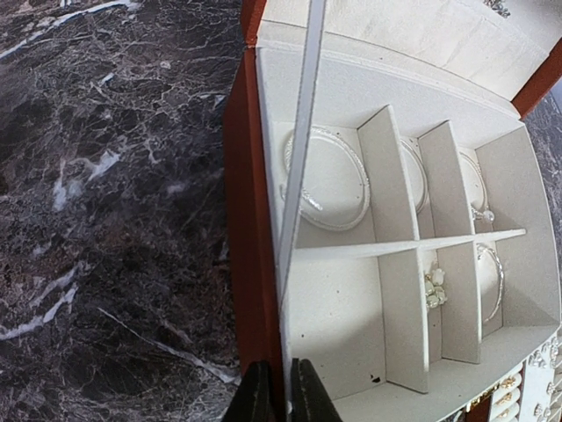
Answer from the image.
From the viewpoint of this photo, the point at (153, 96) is 16 cm away.
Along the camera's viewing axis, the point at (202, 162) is 16 cm out.
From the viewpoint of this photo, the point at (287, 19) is 12 cm away.
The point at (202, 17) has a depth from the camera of 18 cm.
